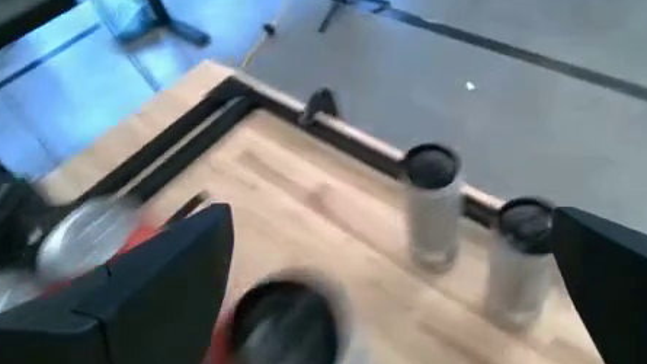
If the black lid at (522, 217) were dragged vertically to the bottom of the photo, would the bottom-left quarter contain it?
No.
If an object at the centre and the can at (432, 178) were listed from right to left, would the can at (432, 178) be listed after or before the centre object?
Before.
